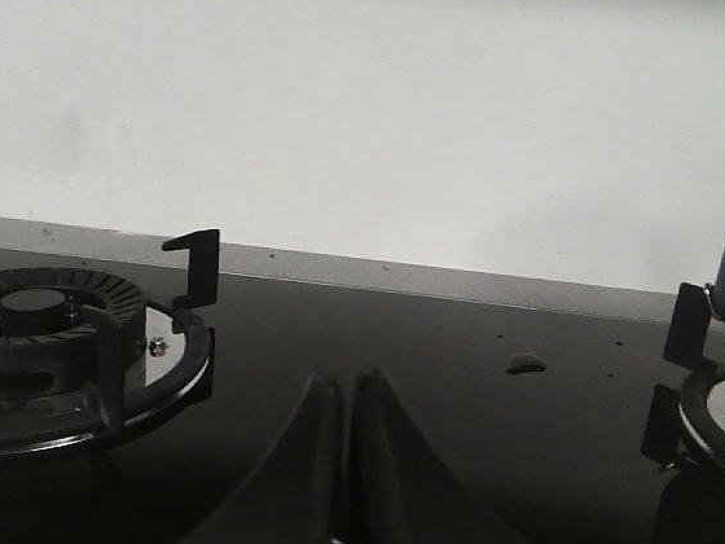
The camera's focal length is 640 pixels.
Q1. Is the spot at pixel [443, 175] less than 90 cm away from where the picture was taken?
a: No b: Yes
A1. b

Q2. Tell me the depth offset from the spot at pixel [361, 450] to the spot at pixel [571, 301].
a: 44.4 cm b: 9.9 cm c: 21.0 cm
A2. a

Q3. Identify whichever of the spot at pixel [303, 408] and the spot at pixel [97, 80] lies farther from the camera.
a: the spot at pixel [97, 80] b: the spot at pixel [303, 408]
A3. a

Q4. Check if the spot at pixel [501, 254] is closer to camera than the spot at pixel [717, 289].
a: Yes b: No
A4. b

Q5. what is distance between the spot at pixel [97, 80] and the spot at pixel [303, 408]
a: 31.1 cm b: 17.7 cm c: 96.6 cm d: 54.8 cm
A5. d

